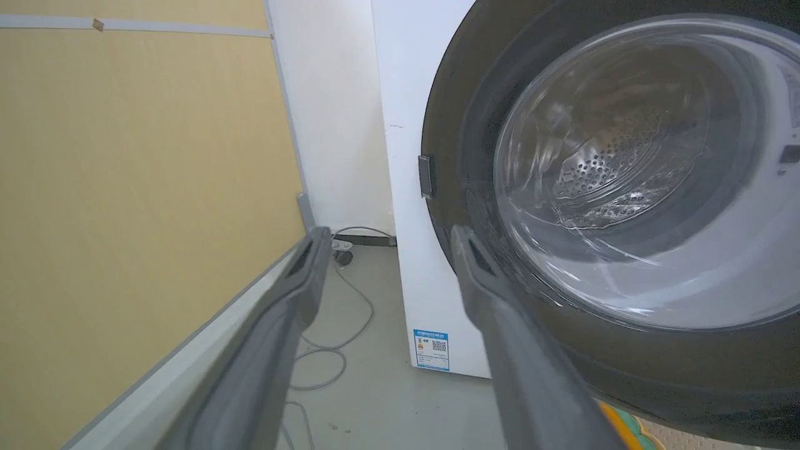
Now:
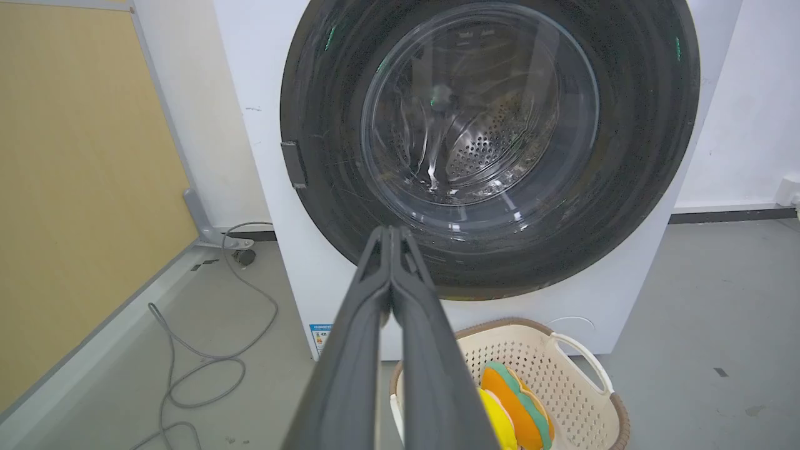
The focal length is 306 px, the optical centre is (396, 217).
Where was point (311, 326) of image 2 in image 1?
[415, 331]
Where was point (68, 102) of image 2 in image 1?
[222, 115]
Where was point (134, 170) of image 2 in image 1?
[263, 174]
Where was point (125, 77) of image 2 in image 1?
[263, 94]
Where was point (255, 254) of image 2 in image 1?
[353, 256]
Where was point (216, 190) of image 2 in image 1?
[323, 195]
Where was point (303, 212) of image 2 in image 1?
[426, 222]
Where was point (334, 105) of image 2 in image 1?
[473, 123]
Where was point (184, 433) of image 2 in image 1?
[295, 412]
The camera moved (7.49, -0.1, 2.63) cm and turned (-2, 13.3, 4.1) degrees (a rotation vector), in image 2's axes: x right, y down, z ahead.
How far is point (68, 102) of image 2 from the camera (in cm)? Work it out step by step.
Match in image 1: (222, 115)
Lens distortion: too large to triangulate
Depth by eye ≈ 63.5 cm
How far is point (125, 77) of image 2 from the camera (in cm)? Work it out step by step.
Match in image 1: (263, 94)
Lens distortion: too large to triangulate
Depth by eye ≈ 76.5 cm
